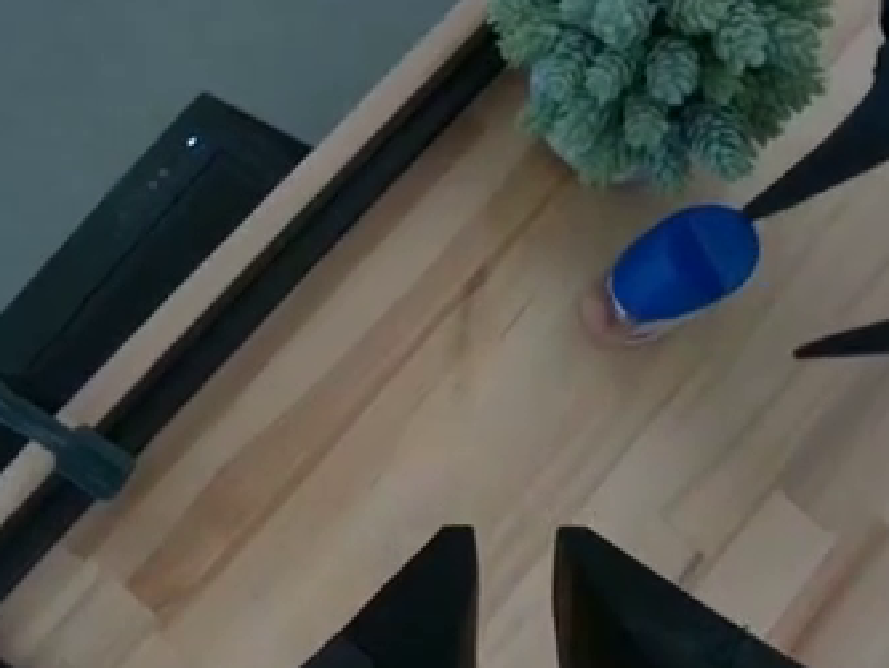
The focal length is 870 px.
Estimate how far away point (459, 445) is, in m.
0.43
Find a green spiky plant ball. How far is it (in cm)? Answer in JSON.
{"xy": [661, 27], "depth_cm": 34.6}
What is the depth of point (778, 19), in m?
0.34
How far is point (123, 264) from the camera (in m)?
0.79
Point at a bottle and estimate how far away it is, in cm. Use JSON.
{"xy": [685, 267], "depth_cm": 35.9}
